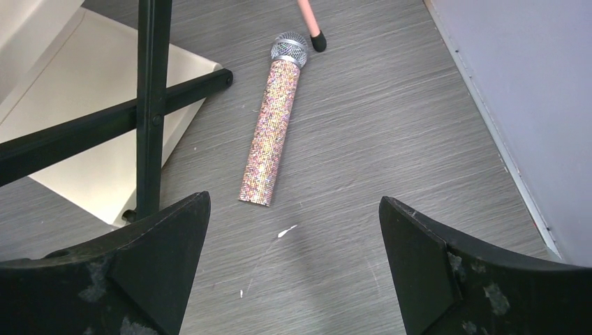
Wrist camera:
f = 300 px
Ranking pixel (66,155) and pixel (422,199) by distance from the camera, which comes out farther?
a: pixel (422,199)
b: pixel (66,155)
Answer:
a: pixel (422,199)
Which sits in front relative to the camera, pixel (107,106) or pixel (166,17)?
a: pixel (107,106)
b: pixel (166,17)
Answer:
b: pixel (166,17)
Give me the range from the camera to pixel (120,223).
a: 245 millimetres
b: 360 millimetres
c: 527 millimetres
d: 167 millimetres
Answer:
b: 360 millimetres
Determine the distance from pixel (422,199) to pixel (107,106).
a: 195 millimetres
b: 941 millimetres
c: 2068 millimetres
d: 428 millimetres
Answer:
d: 428 millimetres
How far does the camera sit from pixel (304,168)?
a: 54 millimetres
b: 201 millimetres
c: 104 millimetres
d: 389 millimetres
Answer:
d: 389 millimetres
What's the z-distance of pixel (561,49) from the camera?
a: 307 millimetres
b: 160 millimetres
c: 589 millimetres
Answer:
a: 307 millimetres
